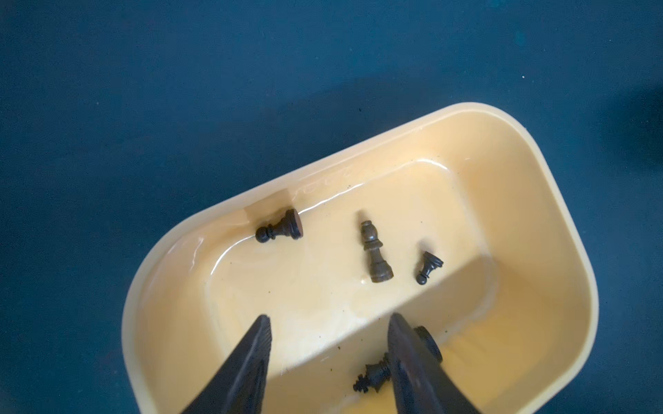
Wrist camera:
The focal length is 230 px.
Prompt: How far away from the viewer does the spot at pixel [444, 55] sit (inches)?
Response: Roughly 8.4 inches from the viewpoint.

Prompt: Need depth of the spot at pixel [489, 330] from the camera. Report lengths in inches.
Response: I'd estimate 6.9 inches.

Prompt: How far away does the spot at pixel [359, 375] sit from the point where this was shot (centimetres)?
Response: 16.7 centimetres or so.

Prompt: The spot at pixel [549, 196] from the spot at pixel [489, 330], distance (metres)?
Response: It comes to 0.101 metres.

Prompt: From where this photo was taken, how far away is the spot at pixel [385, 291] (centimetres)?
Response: It's about 18.1 centimetres away.

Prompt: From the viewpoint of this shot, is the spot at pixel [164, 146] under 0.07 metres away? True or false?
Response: False.

